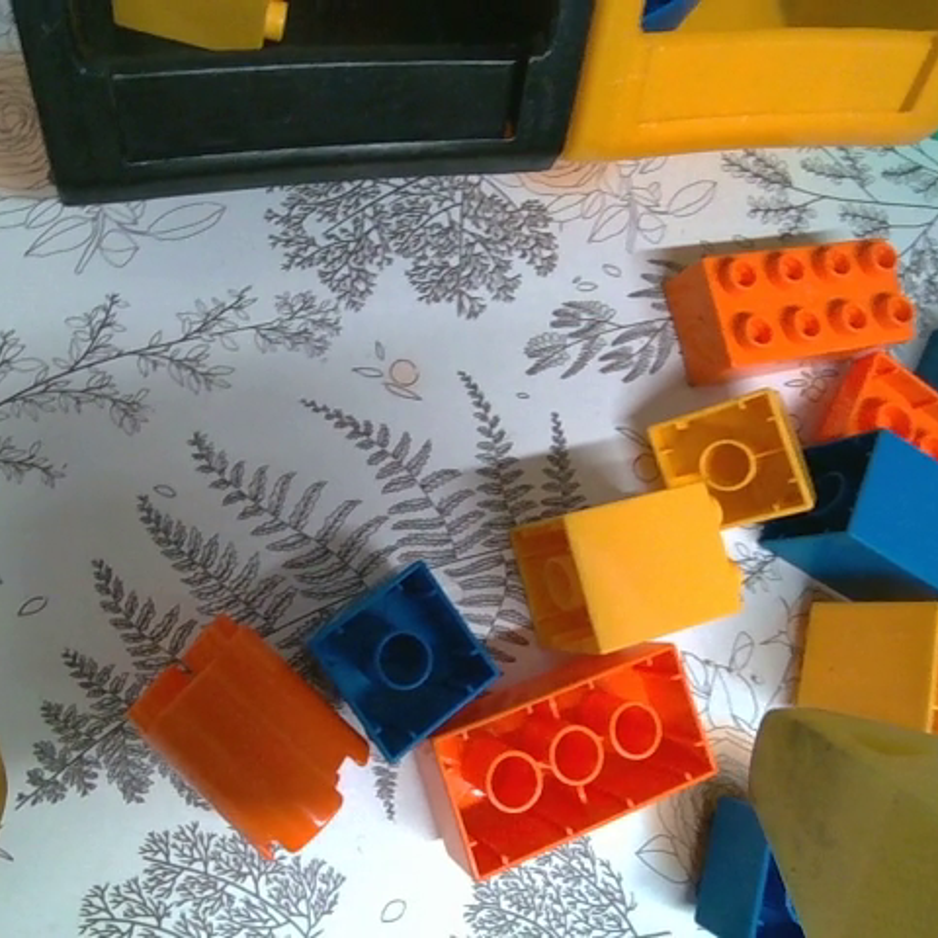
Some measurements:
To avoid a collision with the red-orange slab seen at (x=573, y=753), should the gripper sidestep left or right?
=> left
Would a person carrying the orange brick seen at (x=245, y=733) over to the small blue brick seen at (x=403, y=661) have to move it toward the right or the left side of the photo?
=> right
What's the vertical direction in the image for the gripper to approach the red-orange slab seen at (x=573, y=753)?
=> down
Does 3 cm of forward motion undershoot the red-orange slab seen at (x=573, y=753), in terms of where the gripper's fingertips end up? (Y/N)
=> Y
